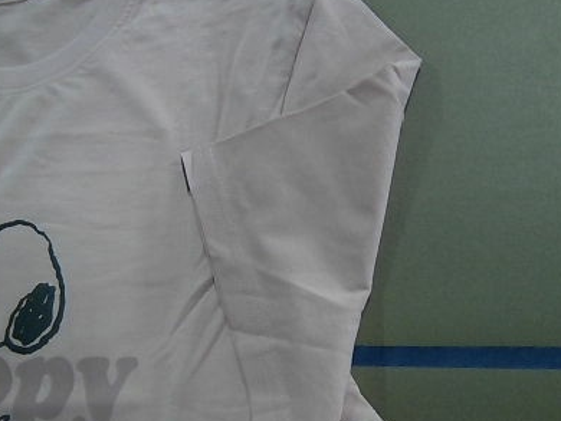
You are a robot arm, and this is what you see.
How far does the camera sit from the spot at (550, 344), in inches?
11.8 in.
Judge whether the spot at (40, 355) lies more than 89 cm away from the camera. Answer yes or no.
No.
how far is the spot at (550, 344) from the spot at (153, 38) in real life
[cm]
28.4 cm.
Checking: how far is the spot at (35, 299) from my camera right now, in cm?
38.0 cm.
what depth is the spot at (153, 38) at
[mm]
412 mm.
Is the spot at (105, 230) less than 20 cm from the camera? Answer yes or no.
No.
